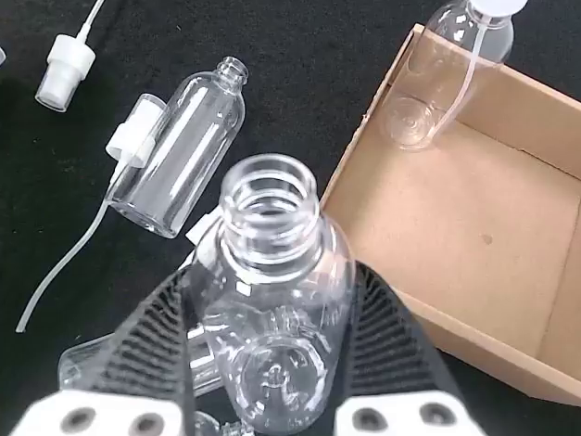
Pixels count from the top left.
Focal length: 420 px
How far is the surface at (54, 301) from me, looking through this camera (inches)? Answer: 9.0 in
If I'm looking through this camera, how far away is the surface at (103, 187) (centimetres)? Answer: 24.6 cm
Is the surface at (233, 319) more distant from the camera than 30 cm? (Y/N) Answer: N
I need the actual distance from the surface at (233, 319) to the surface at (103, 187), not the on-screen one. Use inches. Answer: 6.7 in
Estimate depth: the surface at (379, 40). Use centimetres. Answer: 29.3 cm
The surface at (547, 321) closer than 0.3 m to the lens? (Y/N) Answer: Y
